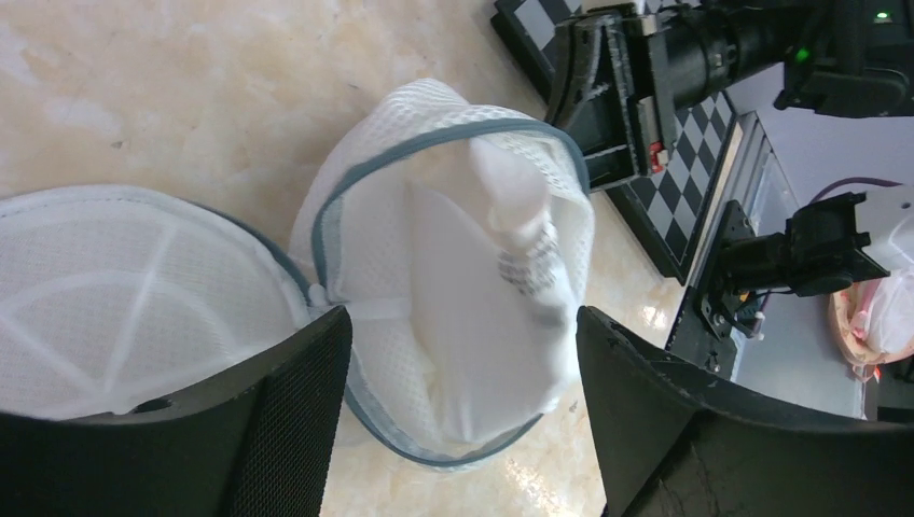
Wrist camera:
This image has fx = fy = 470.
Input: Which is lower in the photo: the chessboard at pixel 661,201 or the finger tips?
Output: The finger tips.
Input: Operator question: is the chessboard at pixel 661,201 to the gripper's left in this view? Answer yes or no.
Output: No.
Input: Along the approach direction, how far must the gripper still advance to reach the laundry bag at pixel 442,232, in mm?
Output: 46mm.
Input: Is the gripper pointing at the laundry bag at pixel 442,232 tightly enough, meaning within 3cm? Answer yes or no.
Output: Yes.
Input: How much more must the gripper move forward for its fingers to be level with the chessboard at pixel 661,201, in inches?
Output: 10.2in.
